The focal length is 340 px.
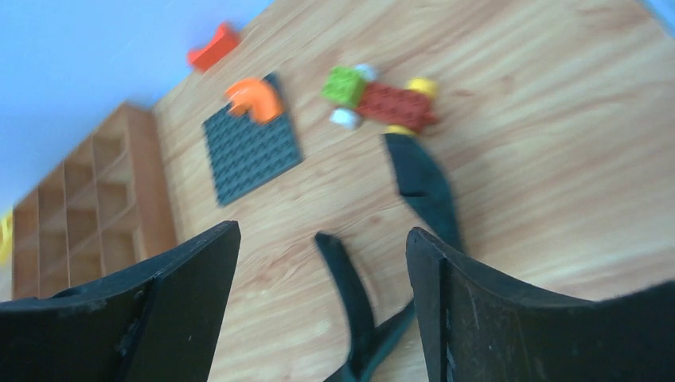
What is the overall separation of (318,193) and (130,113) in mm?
346

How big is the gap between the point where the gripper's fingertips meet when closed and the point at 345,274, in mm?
182

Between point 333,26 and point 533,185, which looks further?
point 333,26

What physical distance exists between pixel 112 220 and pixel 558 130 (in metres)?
0.537

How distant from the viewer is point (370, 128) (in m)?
0.351

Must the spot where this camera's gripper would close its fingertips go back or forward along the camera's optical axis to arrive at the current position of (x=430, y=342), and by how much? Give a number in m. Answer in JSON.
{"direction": "back", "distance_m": 0.038}

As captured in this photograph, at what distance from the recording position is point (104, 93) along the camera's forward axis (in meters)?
0.514

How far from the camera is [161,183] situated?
487 millimetres

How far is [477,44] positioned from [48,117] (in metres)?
0.609

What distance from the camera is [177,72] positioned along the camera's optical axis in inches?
20.43

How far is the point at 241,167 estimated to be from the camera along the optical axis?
0.417 metres

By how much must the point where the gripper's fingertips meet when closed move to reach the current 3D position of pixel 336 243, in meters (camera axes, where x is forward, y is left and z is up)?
(0.191, -0.008, -0.036)

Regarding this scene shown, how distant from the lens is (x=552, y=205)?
262 millimetres

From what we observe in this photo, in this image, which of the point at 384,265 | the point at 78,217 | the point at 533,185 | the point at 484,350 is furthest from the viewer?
the point at 78,217

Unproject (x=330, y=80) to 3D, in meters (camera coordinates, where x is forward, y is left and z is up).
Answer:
(0.329, 0.003, 0.104)

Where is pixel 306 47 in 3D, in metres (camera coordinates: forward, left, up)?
(0.415, 0.034, 0.173)

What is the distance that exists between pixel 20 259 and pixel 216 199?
0.431m

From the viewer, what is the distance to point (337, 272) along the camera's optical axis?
0.322m

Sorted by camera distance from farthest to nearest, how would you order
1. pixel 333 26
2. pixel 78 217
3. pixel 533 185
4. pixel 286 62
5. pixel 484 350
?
pixel 78 217
pixel 286 62
pixel 333 26
pixel 533 185
pixel 484 350

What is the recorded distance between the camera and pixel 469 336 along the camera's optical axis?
7.9 cm

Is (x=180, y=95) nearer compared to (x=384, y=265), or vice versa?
(x=384, y=265)

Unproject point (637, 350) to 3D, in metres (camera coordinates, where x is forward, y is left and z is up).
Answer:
(0.039, -0.035, -0.019)

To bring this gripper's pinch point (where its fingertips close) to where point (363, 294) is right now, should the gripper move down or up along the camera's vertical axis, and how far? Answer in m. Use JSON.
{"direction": "down", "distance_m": 0.079}

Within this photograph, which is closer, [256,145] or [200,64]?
[256,145]

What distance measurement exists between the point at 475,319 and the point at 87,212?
0.647m

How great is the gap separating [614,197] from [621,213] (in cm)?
1.2

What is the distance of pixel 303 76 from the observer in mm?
408
